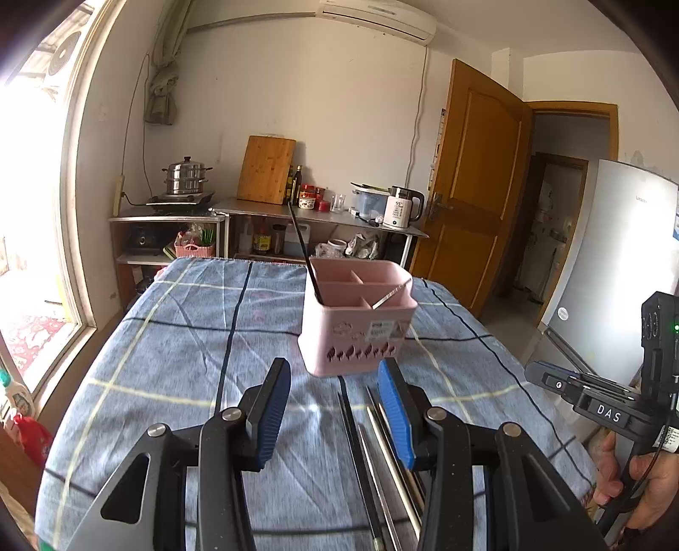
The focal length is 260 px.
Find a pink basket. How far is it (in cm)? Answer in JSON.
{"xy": [345, 337], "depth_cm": 34.0}
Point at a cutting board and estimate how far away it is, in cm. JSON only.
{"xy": [267, 161], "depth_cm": 144.6}
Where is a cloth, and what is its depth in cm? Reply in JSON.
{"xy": [213, 320], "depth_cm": 41.2}
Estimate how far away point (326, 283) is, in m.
0.344
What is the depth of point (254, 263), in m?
0.647
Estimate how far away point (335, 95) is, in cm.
135.0
